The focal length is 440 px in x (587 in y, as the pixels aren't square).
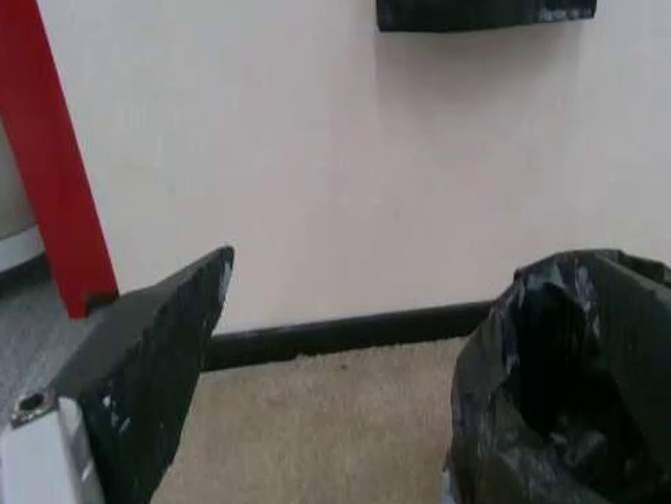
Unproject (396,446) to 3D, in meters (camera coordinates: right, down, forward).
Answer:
(0.091, 0.216, 0.636)

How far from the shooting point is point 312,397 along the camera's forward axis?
2.320ft

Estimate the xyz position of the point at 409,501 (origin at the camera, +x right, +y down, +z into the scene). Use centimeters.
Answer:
(10.1, 25.2, 57.6)

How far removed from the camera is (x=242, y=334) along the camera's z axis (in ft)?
2.451

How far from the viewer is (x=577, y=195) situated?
686mm

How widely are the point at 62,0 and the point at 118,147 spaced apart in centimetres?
13.9

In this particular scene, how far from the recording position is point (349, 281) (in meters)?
0.722

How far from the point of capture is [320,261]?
0.701 metres

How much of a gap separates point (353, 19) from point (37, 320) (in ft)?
2.502

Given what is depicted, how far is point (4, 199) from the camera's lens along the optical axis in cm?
87.0

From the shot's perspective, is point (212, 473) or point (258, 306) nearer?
point (212, 473)

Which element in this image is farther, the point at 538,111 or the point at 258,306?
the point at 258,306

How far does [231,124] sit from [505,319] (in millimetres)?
404

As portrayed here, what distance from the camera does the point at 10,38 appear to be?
676 mm

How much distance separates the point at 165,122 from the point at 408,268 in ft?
1.302

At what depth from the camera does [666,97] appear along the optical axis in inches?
24.61

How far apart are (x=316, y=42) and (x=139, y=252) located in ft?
1.149

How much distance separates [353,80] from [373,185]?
122 mm

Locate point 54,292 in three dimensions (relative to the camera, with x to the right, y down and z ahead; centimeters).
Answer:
(-58.9, 6.5, 95.7)

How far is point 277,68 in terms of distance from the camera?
57.8 cm
